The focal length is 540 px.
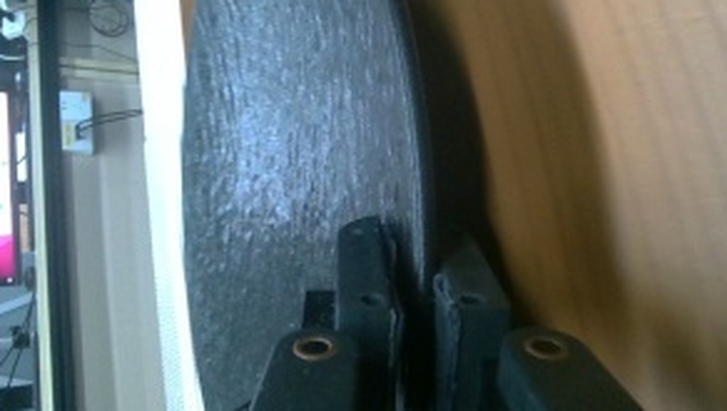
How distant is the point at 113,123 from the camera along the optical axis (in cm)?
151.2

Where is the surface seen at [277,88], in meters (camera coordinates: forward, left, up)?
(0.196, 0.031, 0.042)

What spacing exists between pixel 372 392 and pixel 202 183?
205 mm

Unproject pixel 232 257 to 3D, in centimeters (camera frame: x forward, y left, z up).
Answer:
(23.1, 5.7, -2.3)

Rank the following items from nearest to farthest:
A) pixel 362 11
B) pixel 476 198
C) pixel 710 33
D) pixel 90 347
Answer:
pixel 710 33
pixel 476 198
pixel 362 11
pixel 90 347

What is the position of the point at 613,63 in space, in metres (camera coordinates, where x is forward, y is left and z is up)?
(0.088, -0.039, 0.022)

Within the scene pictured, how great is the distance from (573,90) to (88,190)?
154.7 centimetres

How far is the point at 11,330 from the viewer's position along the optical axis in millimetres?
1789

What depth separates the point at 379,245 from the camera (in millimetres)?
101

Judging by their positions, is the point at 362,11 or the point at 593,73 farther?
the point at 362,11

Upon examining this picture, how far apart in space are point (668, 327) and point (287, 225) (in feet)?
0.427

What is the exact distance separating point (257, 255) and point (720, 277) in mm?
163

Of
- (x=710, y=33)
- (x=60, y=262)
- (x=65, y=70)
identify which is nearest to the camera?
(x=710, y=33)

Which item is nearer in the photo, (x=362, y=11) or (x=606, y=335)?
(x=606, y=335)

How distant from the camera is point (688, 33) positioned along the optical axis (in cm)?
7.8

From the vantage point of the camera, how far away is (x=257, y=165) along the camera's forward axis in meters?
0.212

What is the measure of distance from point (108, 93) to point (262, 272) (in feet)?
5.018

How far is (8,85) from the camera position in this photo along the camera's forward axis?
1.702m

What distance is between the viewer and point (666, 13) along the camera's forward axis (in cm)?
8.0

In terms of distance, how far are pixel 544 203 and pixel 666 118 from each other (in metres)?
0.026

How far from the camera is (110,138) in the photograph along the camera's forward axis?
149.6cm

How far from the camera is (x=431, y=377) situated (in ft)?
0.276

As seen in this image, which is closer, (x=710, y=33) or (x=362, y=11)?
(x=710, y=33)
